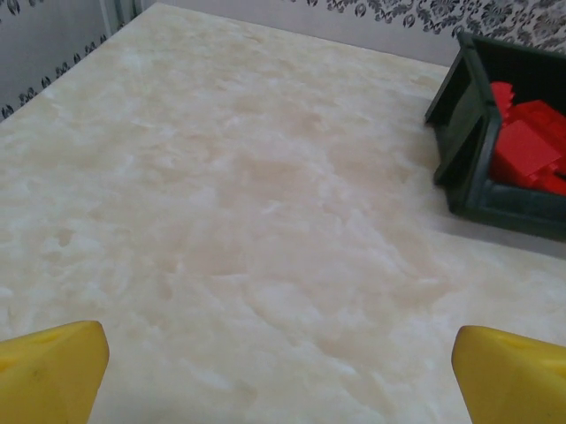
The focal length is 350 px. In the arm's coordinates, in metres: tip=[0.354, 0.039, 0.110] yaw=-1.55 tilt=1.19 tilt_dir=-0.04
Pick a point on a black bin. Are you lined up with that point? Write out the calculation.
Black bin: pixel (462, 114)
Going straight down, the gripper lands at: (247, 420)
Offset right in the image ≈ 0.154 m
Offset up in the image ≈ 0.208 m
Image right, in the arm's axes = (cos(yaw), sin(yaw)) = (cos(-1.55), sin(-1.55)) = (0.021, -1.000)
Image up, in the arm's axes = (-sin(yaw), cos(yaw)) = (1.000, 0.021)
Move = offset right * image right + offset up * image up = 0.154 * (0.021, -1.000) + 0.208 * (1.000, 0.021) = (0.211, -0.150) m
New position = tip + move = (0.354, 0.039) + (0.211, -0.150) = (0.565, -0.111) m
Distance to move = sqrt(0.211^2 + (-0.150)^2) = 0.259 m
Lined up (within 0.02 m)? 0.259 >= 0.02, so no
